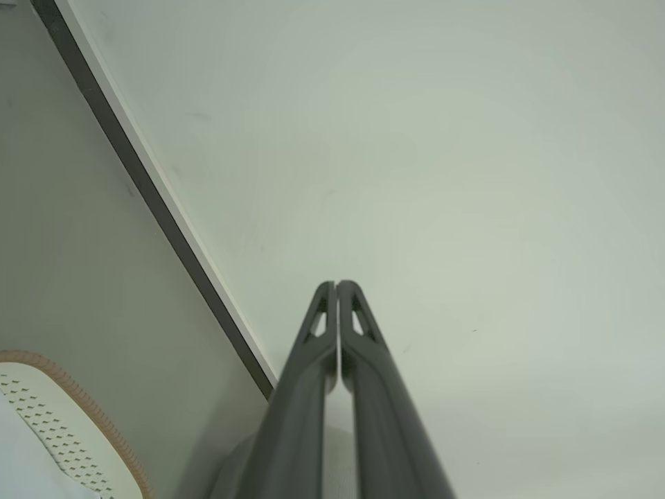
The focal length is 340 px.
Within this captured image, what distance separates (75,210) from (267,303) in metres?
0.416

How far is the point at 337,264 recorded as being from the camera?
72.5 centimetres

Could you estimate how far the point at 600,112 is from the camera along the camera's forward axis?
21.57 inches

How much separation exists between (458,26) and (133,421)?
0.825 metres

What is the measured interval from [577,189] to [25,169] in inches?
35.67

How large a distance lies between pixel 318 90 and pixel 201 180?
0.934 feet

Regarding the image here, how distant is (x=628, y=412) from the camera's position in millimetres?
832

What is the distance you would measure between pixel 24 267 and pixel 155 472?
1.309ft

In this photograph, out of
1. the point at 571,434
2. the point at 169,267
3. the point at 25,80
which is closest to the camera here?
the point at 25,80

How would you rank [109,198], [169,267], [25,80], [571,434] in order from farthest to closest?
[571,434], [169,267], [109,198], [25,80]

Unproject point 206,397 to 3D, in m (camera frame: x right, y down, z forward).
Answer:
(-0.280, 0.330, 0.728)

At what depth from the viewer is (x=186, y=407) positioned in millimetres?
667

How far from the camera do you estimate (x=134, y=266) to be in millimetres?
632

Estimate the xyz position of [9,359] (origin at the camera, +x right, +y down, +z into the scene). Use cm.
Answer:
(-30.2, 10.2, 29.3)

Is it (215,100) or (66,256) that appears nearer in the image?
(66,256)

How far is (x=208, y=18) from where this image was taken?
541 millimetres

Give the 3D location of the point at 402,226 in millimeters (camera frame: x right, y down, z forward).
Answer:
(140, -44, 672)

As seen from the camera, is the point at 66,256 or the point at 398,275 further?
the point at 398,275

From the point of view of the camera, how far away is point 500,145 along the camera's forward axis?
0.588 metres

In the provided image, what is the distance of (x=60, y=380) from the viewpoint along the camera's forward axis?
1.063 feet

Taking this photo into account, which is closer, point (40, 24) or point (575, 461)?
point (40, 24)

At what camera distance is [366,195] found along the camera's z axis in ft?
2.134

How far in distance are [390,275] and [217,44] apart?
0.531 metres
